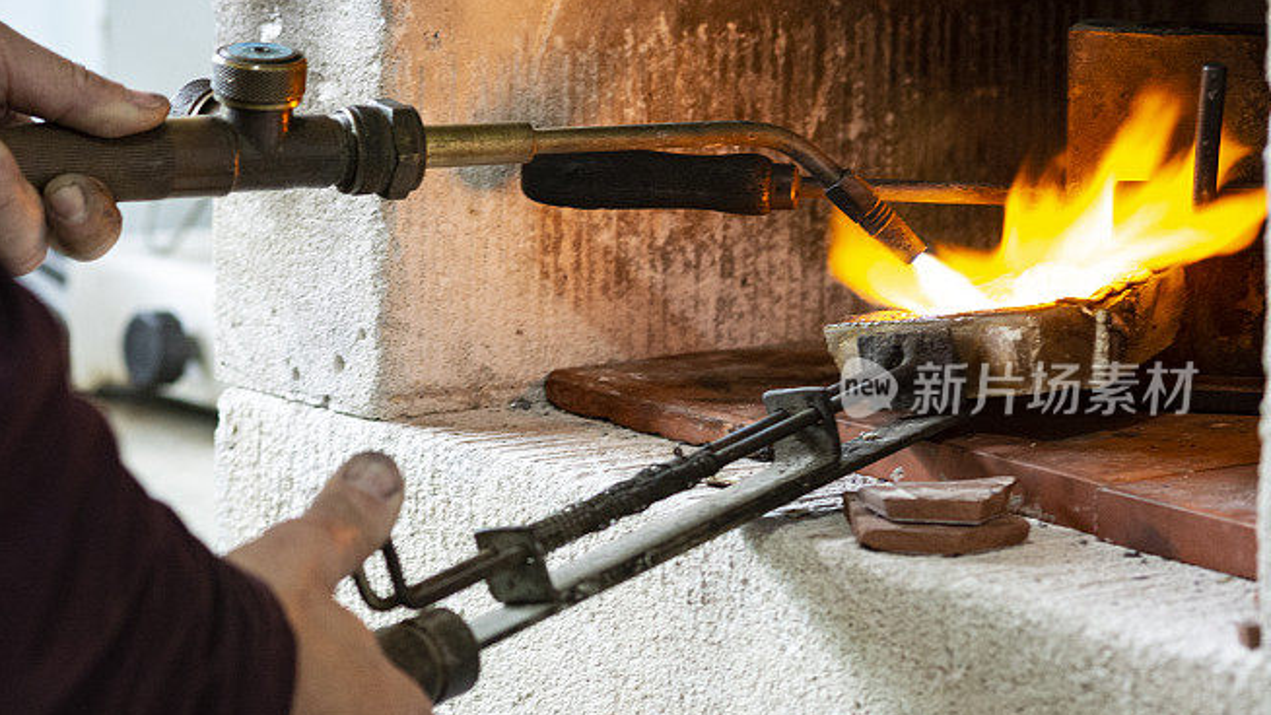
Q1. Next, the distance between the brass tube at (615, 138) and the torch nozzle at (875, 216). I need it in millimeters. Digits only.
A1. 129

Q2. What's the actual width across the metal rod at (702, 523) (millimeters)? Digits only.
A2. 13

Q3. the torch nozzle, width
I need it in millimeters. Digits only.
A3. 14

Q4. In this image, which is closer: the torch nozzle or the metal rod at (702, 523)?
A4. metal rod

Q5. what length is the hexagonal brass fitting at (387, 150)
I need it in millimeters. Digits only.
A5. 35

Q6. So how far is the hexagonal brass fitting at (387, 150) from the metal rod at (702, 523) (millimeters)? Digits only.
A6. 173

